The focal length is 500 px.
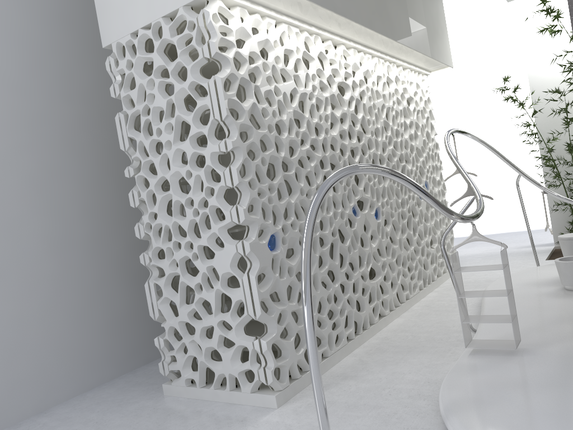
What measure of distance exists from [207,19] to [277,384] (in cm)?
277

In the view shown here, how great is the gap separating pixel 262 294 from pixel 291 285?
46cm

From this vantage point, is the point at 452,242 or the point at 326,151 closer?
the point at 326,151

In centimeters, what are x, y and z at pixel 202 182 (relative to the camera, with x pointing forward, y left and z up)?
(403, 68, 26)

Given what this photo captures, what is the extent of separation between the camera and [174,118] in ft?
13.0

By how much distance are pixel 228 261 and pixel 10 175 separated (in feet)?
7.67

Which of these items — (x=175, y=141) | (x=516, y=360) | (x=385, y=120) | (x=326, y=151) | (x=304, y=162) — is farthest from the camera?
(x=385, y=120)

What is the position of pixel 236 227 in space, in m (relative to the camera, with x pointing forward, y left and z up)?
(4.37, 0.44, -0.11)

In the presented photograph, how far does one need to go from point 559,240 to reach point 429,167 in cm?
222

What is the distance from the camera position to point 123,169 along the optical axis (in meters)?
5.59

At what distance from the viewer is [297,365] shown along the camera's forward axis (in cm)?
418

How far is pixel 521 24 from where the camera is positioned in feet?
27.7

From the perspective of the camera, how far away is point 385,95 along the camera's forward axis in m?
6.24

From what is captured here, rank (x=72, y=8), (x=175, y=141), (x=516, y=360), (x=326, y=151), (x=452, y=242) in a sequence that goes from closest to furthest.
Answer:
1. (x=516, y=360)
2. (x=175, y=141)
3. (x=326, y=151)
4. (x=72, y=8)
5. (x=452, y=242)

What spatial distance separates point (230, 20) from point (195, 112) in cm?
78

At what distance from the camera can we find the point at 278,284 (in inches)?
155

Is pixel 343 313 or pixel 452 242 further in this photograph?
pixel 452 242

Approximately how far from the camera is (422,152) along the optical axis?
7225 mm

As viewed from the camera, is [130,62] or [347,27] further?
[347,27]

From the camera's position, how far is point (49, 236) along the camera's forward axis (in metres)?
4.79

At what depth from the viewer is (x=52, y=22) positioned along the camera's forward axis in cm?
511

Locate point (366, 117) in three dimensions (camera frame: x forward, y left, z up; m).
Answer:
(5.74, -0.93, 1.13)

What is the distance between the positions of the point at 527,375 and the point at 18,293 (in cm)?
419
